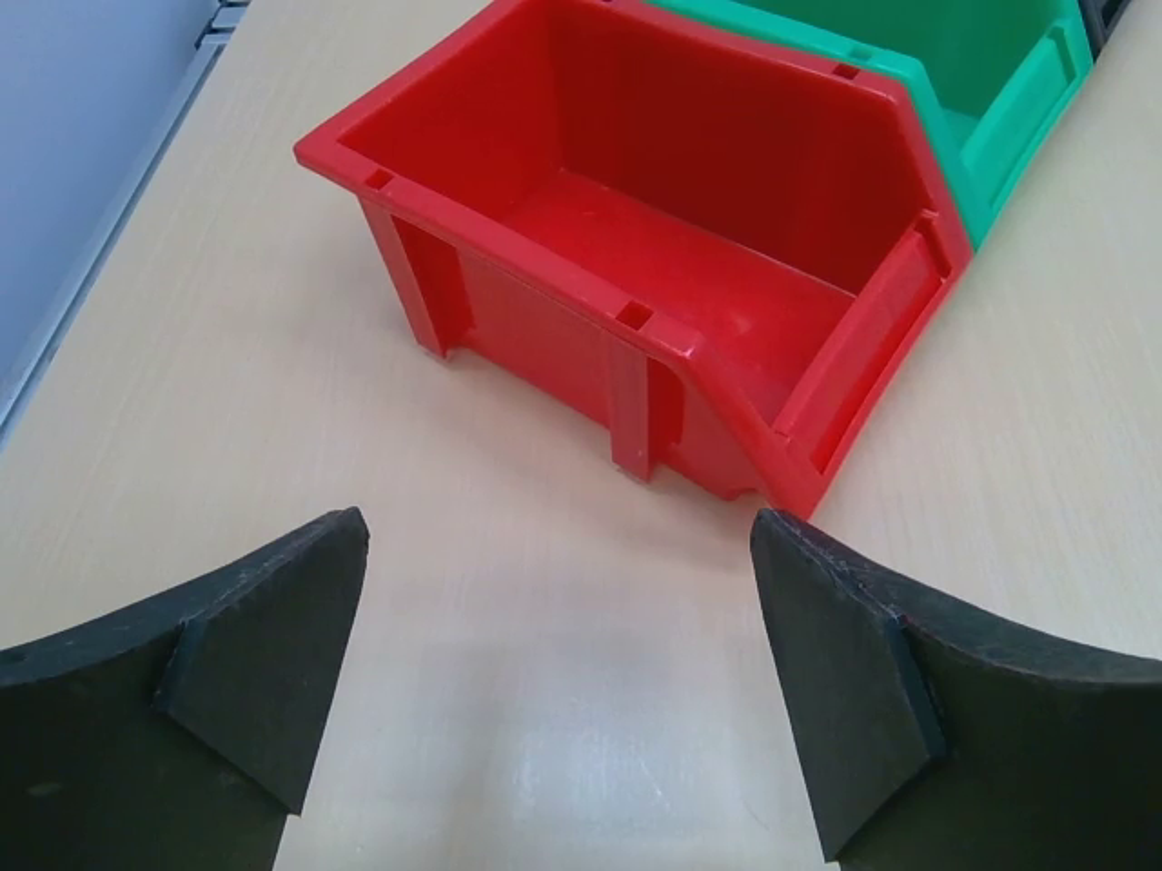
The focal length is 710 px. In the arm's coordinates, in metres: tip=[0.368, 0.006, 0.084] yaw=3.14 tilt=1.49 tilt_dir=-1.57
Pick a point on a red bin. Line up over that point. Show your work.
Red bin: at (683, 222)
Where the gripper would land: (588, 636)
Error right in the picture ≈ 0.041 m
Error up in the picture ≈ 0.165 m
Picture right, in the arm's axes = (cos(yaw), sin(yaw)) = (cos(3.14), sin(3.14)) = (-1.000, 0.002)
Picture up, in the arm's axes = (-sin(yaw), cos(yaw)) = (-0.002, -1.000)
Move = error right × picture right + error up × picture up = 0.041 × (-1.000, 0.002) + 0.165 × (-0.002, -1.000) = (-0.041, -0.165) m
New position = tip + move = (0.368, 0.006) + (-0.041, -0.165) = (0.327, -0.159) m
Length of the move = √((-0.041)² + (-0.165)²) = 0.170 m
Lined up before the move (within 0.02 m)? 0.170 ≥ 0.02, so no
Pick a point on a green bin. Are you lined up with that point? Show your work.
Green bin: at (990, 71)
Where the gripper would land: (588, 636)
Error right in the picture ≈ 0.172 m
Error up in the picture ≈ 0.220 m
Picture right, in the arm's axes = (cos(yaw), sin(yaw)) = (cos(3.14), sin(3.14)) = (-1.000, 0.002)
Picture up, in the arm's axes = (-sin(yaw), cos(yaw)) = (-0.002, -1.000)
Move = error right × picture right + error up × picture up = 0.172 × (-1.000, 0.002) + 0.220 × (-0.002, -1.000) = (-0.172, -0.220) m
New position = tip + move = (0.368, 0.006) + (-0.172, -0.220) = (0.196, -0.214) m
Length of the move = √((-0.172)² + (-0.220)²) = 0.279 m
Lined up (within 0.02 m)? 0.279 ≥ 0.02, so no
